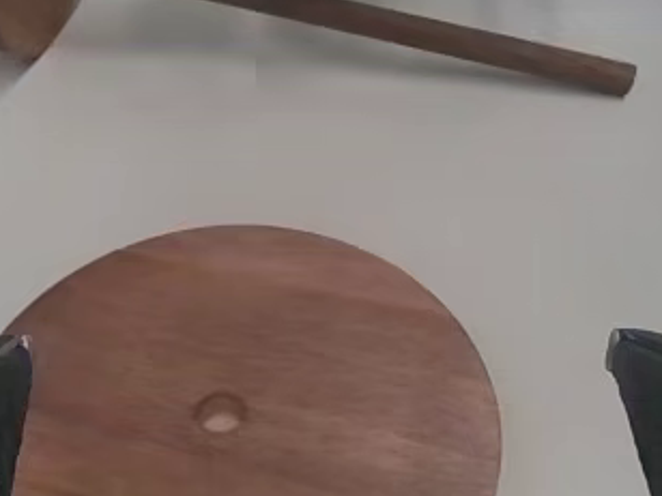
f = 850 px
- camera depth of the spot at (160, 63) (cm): 37.3
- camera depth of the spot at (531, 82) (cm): 35.0
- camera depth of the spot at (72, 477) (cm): 21.1
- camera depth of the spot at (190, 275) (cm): 25.9
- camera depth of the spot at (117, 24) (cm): 39.9
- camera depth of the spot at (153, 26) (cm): 39.5
